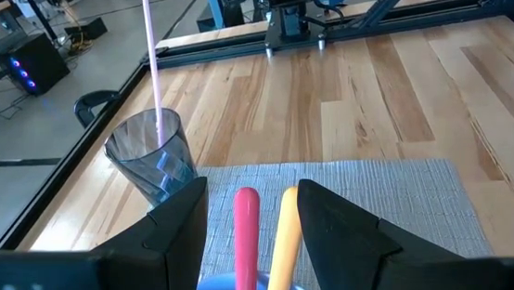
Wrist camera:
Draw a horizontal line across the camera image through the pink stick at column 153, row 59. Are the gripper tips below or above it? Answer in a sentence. The gripper tips appear below the pink stick at column 153, row 59 in the camera image.
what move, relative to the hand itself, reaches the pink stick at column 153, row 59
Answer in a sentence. Move the gripper 10.5 cm to the left, 2.5 cm up and 27.8 cm forward.
